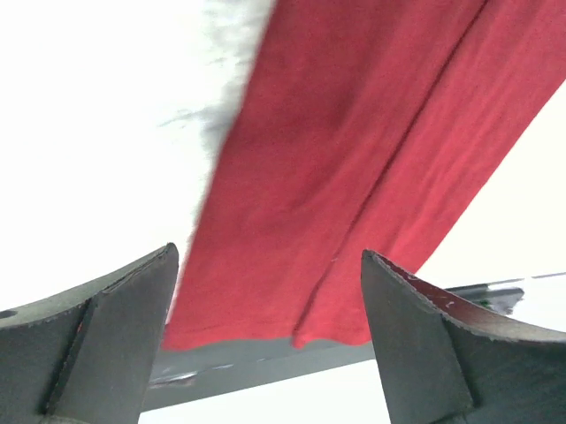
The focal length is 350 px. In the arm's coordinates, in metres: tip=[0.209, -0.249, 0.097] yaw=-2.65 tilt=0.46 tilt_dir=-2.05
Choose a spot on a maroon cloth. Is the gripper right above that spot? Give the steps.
Maroon cloth: pixel (386, 106)
Spot straight below the gripper: (221, 166)
Gap right in the picture ≈ 0.113 m
Gap up in the picture ≈ 0.025 m
Picture right, in the arm's axes = (cos(yaw), sin(yaw)) = (cos(-2.65), sin(-2.65)) = (-0.882, -0.472)
Picture up, in the arm's axes = (-sin(yaw), cos(yaw)) = (0.472, -0.882)
Move = gap right * picture right + gap up * picture up = 0.113 * (-0.882, -0.472) + 0.025 * (0.472, -0.882) = (-0.088, -0.075) m
Target = tip + move = (0.209, -0.249) + (-0.088, -0.075) = (0.121, -0.324) m
Distance to move = sqrt((-0.088)^2 + (-0.075)^2) = 0.116 m
Lined up (within 0.02 m)? 0.116 >= 0.02, so no
